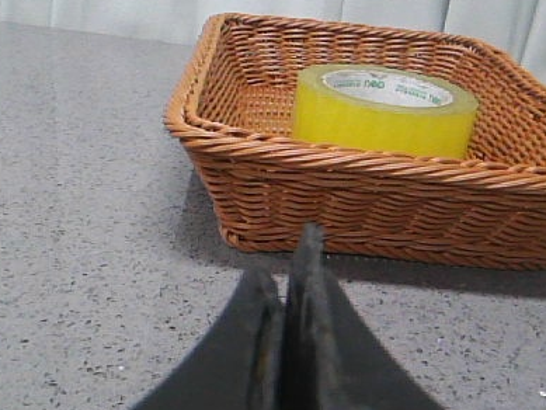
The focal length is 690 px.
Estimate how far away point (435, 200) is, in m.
0.31
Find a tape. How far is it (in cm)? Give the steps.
Position in the image: (347, 104)
Edges: (295, 99), (473, 119)
Span in pixels = √((473 - 295)² + (119 - 99)²) = 179 px
Real span ≈ 10.5 cm
Distance = focal length × real span / span in pixels = 690 × 10.5 / 179 = 40.5 cm
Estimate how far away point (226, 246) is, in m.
0.34
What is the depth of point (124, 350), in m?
0.26
